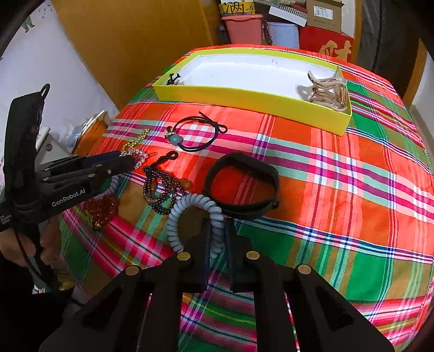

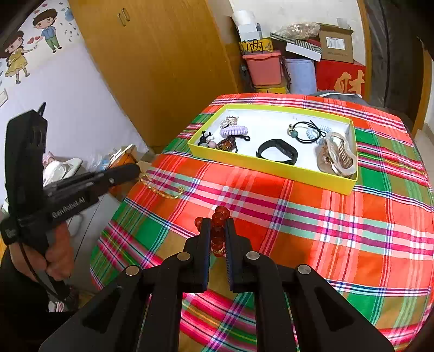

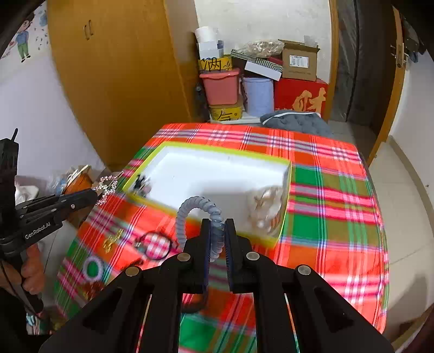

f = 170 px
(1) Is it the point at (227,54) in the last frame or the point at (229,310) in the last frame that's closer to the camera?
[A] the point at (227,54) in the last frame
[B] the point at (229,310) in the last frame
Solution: B
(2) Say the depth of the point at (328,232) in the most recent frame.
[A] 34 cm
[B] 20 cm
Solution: B
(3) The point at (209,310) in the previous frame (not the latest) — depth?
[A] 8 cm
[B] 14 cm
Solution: B
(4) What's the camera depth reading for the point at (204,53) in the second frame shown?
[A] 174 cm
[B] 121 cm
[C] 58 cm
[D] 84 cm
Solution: C
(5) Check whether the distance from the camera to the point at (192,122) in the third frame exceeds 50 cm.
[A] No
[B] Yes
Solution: B
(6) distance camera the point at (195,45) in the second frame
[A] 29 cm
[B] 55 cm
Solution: B
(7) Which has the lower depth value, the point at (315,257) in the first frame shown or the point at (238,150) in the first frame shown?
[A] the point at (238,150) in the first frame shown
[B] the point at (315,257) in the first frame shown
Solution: B
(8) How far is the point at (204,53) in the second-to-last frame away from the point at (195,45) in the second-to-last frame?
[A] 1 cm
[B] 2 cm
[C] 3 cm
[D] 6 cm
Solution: D
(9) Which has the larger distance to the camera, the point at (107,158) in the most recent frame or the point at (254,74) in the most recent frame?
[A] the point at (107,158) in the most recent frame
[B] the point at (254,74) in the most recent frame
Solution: A
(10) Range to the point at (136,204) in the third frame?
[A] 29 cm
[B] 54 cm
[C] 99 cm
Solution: A
